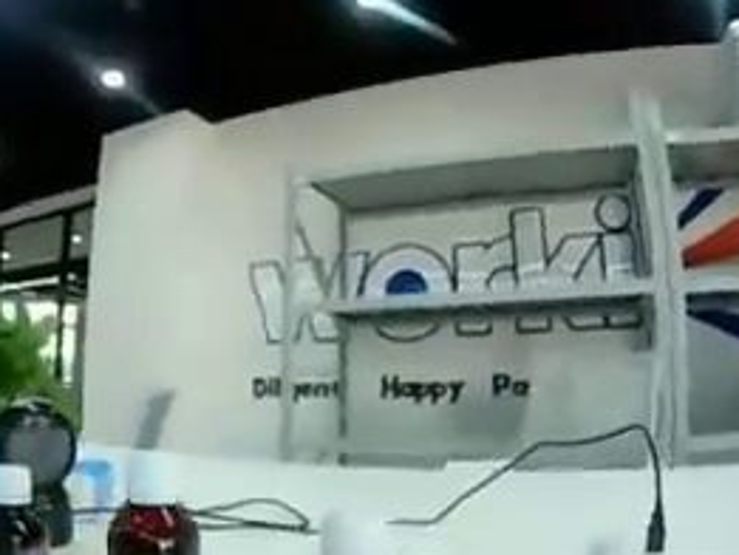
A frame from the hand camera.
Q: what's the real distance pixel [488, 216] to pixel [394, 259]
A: Looks like 509 mm.
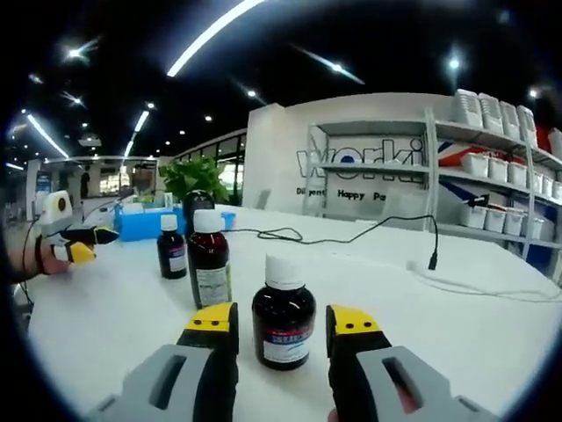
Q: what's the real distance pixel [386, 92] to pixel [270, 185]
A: Looks like 2504 mm.
